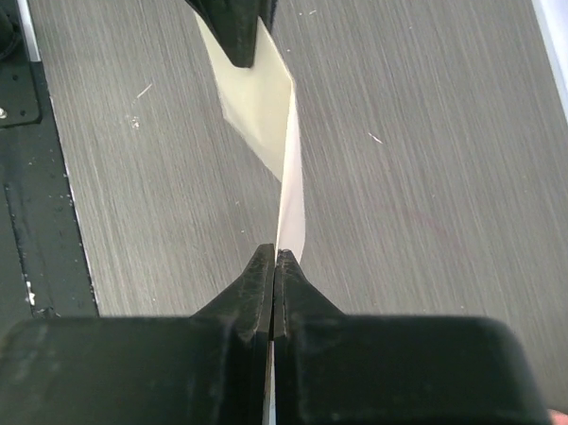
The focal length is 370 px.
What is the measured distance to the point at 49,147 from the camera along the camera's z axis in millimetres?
398

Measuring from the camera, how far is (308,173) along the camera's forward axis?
0.463 meters

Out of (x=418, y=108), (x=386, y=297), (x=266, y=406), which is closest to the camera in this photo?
(x=266, y=406)

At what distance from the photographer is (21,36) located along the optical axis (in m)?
0.396

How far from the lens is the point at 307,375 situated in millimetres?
35

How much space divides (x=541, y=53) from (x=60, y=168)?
69.5cm

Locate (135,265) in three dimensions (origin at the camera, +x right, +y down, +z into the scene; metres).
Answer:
(-0.164, 0.059, 0.408)

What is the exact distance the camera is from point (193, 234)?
0.425 m

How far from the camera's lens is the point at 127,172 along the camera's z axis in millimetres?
415

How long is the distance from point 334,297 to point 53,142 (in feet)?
1.206

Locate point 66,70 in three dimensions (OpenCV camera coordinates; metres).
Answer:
(-0.245, -0.160, 0.411)

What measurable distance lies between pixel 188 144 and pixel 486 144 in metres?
0.415

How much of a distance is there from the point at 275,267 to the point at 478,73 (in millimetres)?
557

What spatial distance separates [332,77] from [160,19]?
0.224m

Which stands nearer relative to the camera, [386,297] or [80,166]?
[80,166]

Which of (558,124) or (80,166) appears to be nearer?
(80,166)

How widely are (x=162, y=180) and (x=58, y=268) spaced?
0.143 meters

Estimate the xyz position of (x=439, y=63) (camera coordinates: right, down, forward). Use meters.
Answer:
(0.223, -0.213, 0.526)

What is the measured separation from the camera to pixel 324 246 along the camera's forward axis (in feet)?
1.507

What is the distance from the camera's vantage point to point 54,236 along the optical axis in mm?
391

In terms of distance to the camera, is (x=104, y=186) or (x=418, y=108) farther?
(x=418, y=108)

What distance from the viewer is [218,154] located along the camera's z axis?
17.35 inches

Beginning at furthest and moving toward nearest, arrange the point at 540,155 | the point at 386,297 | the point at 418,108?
the point at 540,155, the point at 418,108, the point at 386,297
